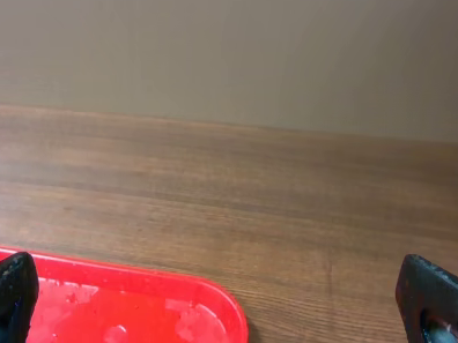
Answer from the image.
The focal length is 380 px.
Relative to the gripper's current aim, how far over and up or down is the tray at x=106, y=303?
89 mm to the left / 176 mm down
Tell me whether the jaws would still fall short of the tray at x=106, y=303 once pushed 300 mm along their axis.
no
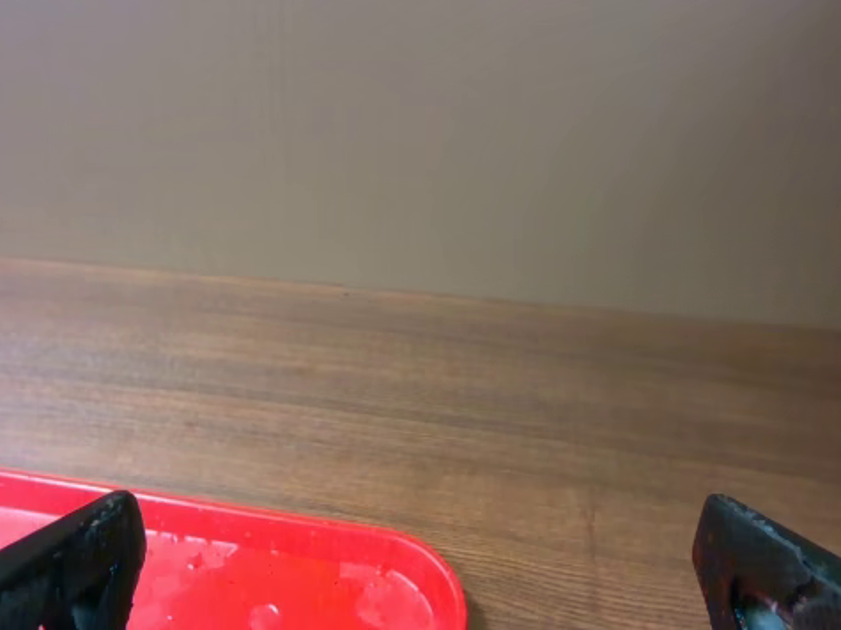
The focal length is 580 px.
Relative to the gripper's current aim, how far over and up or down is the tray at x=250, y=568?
89 mm to the left / 176 mm down
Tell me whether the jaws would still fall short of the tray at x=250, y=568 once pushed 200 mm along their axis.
no
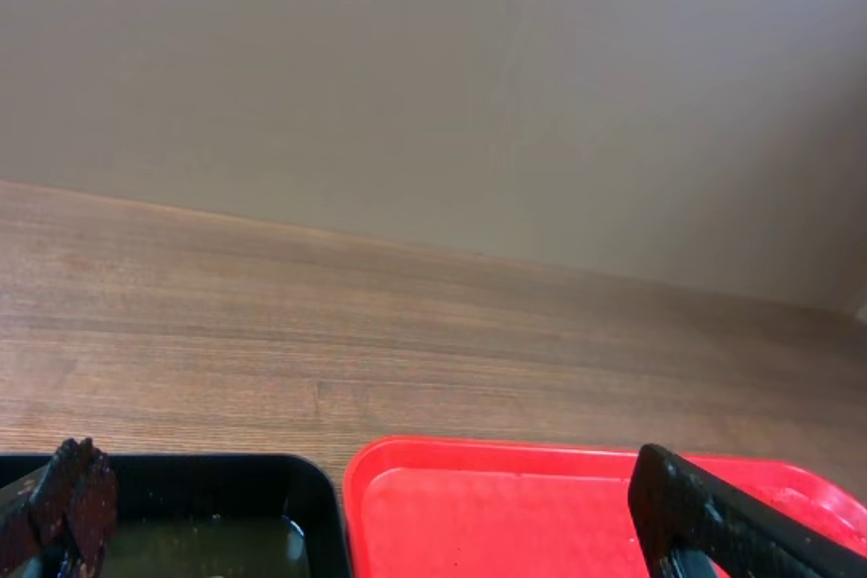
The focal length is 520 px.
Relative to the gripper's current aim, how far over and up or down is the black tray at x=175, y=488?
95 mm to the left / 127 mm down
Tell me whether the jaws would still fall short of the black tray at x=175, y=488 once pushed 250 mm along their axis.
no
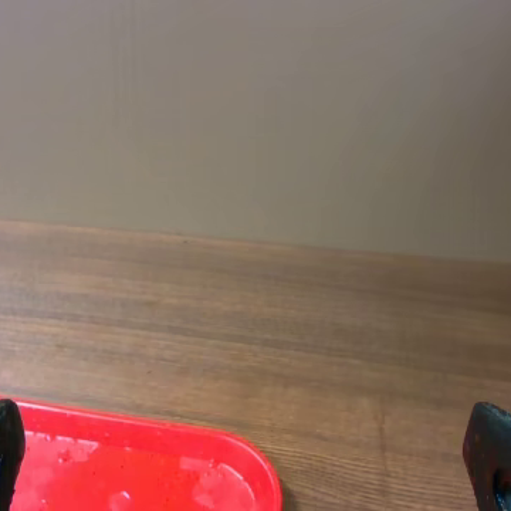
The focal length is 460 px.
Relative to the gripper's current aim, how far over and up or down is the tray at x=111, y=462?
87 mm to the left / 176 mm down
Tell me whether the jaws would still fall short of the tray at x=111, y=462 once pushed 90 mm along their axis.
yes
